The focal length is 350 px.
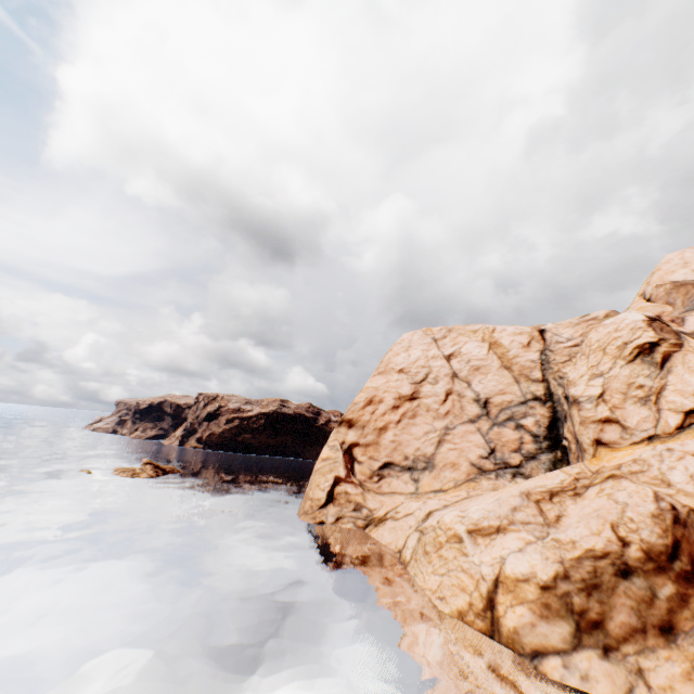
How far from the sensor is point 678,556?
17156 mm

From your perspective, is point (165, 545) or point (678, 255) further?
point (678, 255)

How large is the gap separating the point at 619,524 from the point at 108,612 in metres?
26.5

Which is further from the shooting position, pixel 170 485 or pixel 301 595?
pixel 170 485

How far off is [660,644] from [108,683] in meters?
22.8

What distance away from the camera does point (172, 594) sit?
19.1 metres

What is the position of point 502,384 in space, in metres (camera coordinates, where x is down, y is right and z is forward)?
(4.88, 20.31, 45.28)

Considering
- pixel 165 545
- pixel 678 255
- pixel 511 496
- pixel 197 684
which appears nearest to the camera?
pixel 197 684

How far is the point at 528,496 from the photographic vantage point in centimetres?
2375

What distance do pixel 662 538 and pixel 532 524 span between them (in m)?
6.07

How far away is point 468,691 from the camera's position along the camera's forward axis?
1402cm

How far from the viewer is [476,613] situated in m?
19.0

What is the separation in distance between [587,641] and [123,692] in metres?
19.5

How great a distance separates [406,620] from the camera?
18812 mm

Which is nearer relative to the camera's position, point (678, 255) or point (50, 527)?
point (50, 527)

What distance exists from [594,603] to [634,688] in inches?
114

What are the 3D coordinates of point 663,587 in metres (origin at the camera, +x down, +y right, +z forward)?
(11.50, 15.13, 16.61)

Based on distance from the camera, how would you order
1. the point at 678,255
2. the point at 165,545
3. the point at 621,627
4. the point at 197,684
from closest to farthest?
1. the point at 197,684
2. the point at 621,627
3. the point at 165,545
4. the point at 678,255

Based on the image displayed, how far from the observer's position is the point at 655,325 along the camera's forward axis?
99.8 ft

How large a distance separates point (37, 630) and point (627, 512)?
95.7 feet

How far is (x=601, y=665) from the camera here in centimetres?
1534

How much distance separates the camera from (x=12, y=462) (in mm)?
50750

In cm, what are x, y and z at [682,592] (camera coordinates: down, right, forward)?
(1167, 1594, 1648)
